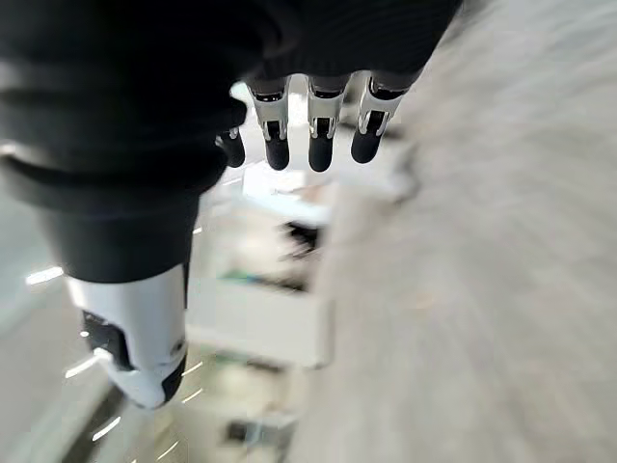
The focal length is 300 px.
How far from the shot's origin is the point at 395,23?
2.84 inches

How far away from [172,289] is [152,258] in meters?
0.013

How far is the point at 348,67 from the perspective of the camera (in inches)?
3.26

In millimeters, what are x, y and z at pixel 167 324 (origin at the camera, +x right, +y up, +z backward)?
(-33, -21, -79)

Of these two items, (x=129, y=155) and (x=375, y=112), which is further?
(x=375, y=112)

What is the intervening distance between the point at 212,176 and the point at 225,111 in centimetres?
1.6

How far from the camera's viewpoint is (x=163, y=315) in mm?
76

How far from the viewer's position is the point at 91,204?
0.054m

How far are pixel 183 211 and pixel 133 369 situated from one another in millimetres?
49

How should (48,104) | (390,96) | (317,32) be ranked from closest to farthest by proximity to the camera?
(48,104)
(317,32)
(390,96)

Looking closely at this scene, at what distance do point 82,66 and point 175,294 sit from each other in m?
0.051

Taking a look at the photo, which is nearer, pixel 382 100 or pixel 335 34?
pixel 335 34

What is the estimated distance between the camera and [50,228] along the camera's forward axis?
0.063m

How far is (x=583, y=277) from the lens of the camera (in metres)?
0.283

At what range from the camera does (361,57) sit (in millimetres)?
80

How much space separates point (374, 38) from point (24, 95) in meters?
0.072

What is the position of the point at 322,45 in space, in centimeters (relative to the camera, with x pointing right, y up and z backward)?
(0.7, 4.7, -7.1)

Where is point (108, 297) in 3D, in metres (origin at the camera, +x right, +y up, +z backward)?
(-0.041, -0.012, -0.068)

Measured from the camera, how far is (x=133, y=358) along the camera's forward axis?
0.264 ft

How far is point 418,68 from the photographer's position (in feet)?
0.301

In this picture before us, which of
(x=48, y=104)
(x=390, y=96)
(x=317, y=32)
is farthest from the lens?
(x=390, y=96)

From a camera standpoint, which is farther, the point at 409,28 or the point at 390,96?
the point at 390,96
